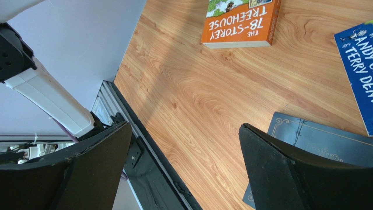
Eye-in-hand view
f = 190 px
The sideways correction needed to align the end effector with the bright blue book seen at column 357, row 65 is 20.2 cm right.
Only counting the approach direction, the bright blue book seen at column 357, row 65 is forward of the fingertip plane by 9.1 cm.
